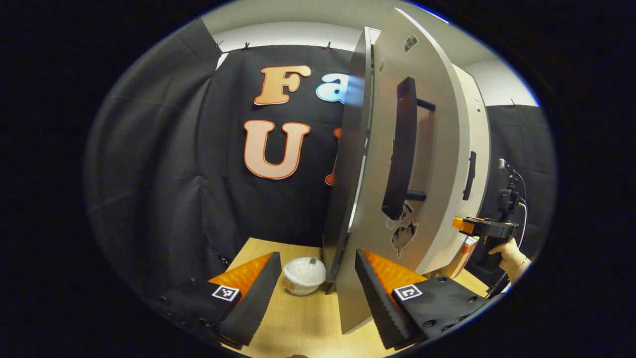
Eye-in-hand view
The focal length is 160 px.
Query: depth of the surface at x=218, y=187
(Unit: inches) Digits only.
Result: 28
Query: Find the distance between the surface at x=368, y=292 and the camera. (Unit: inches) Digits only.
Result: 3
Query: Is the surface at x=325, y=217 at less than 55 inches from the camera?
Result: yes
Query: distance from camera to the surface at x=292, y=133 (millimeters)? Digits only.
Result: 691
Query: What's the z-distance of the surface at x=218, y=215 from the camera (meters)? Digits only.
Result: 0.72
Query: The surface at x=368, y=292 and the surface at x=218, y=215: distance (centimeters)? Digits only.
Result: 86
